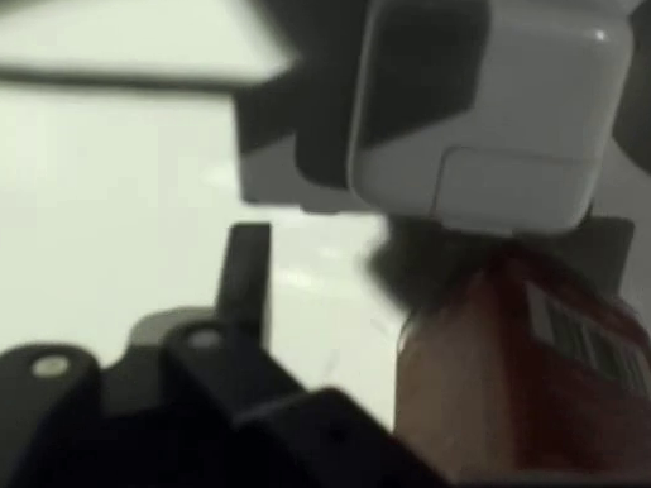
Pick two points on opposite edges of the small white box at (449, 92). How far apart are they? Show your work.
Actual size ≈ 4.5 cm
Edge pixels: (357, 80), (616, 115)
Apparent size = √((616 − 357)² + (115 − 80)²) = 261 px
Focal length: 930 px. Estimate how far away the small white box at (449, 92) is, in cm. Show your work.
Depth = focal length × actual size / apparent size = 930 × 4.5 / 261 = 16.0 cm
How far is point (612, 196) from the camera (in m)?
0.199
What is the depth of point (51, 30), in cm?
19.5
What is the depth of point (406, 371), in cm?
20.2
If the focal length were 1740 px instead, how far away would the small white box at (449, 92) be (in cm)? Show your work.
Depth = focal length × actual size / apparent size = 1740 × 4.5 / 261 = 30.0 cm
